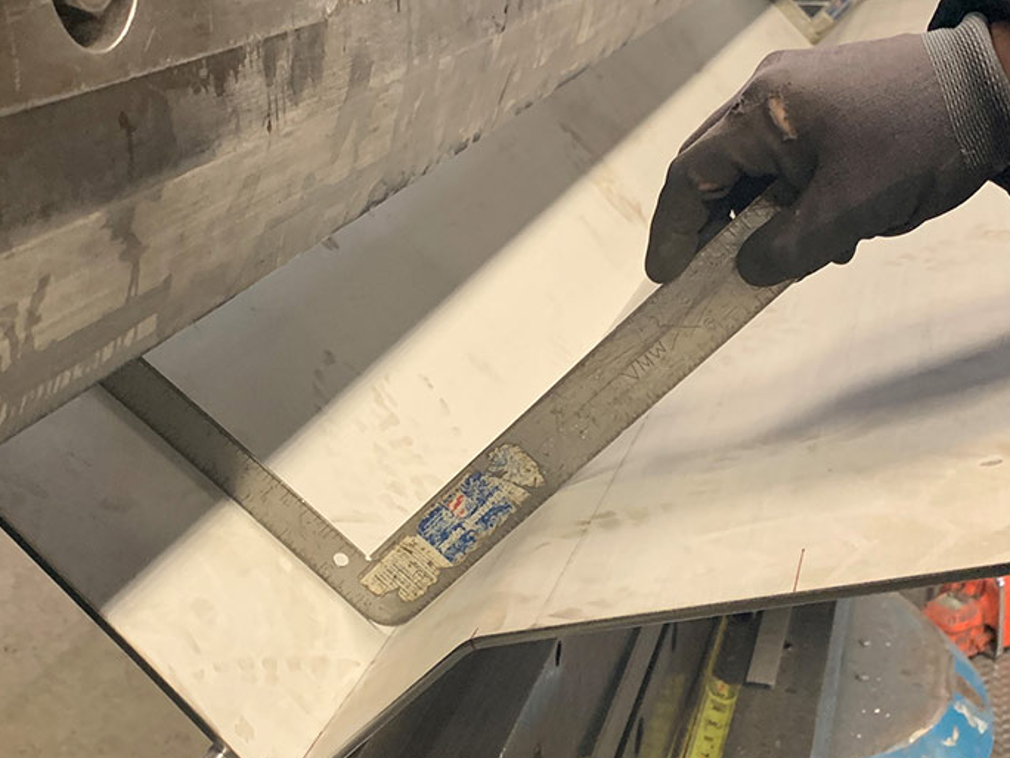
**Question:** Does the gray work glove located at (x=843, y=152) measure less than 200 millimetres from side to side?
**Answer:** Yes

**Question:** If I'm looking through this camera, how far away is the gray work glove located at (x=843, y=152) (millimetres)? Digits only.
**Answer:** 596

